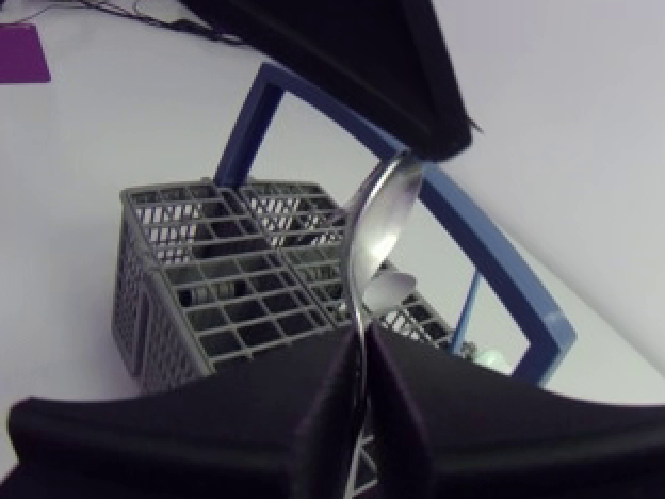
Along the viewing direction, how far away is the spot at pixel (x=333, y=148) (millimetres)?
715 millimetres.
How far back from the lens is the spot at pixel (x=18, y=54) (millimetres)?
566 millimetres.
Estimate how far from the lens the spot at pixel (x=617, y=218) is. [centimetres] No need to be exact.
60 centimetres.
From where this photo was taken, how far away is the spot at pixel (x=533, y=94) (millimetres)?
656 millimetres.
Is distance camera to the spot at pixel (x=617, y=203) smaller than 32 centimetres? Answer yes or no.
No.
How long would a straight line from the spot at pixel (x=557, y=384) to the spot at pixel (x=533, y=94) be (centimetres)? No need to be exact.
43 centimetres.
